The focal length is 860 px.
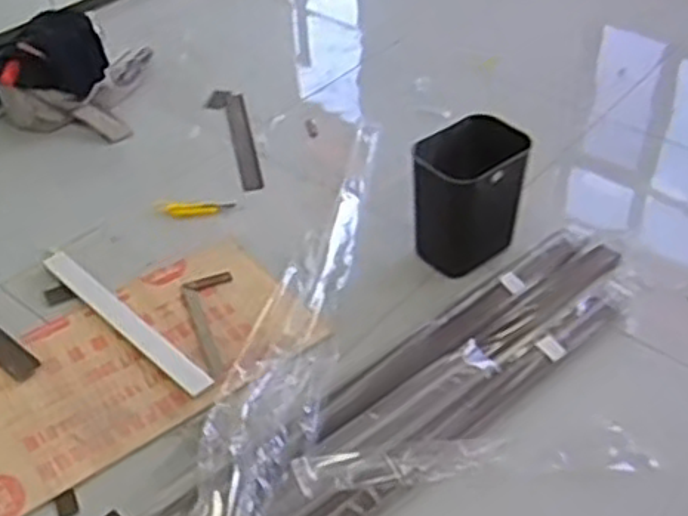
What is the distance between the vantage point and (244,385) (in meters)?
1.891

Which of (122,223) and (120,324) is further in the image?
(122,223)

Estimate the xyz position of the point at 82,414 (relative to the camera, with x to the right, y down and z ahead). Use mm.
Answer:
(-565, 337, 1900)

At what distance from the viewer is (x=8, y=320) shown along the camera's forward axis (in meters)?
2.124

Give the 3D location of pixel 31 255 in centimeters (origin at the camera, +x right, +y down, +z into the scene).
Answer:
(-88.9, -1.0, 248.5)

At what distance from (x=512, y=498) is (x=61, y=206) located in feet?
5.207

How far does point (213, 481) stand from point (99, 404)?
40.8cm

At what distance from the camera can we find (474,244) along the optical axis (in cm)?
222.4

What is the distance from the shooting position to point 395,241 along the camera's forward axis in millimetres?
2467

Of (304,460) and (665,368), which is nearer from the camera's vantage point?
(304,460)

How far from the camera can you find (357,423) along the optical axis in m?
1.779

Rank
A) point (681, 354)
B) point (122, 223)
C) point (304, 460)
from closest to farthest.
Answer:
point (304, 460), point (681, 354), point (122, 223)

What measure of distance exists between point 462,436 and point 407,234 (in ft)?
2.646

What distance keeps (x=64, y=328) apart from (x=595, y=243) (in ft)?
4.508

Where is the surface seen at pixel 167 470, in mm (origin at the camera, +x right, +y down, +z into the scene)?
(-354, 428, 1776)

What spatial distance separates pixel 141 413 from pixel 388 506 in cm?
58.1

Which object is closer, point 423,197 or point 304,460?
point 304,460

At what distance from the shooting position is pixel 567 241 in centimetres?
231.0

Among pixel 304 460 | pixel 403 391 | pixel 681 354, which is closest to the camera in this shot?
pixel 304 460

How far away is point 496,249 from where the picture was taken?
2264 mm

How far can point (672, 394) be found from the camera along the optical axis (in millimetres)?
2016

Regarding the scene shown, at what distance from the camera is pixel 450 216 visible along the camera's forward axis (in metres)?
2.153

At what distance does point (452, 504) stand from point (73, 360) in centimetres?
92.1
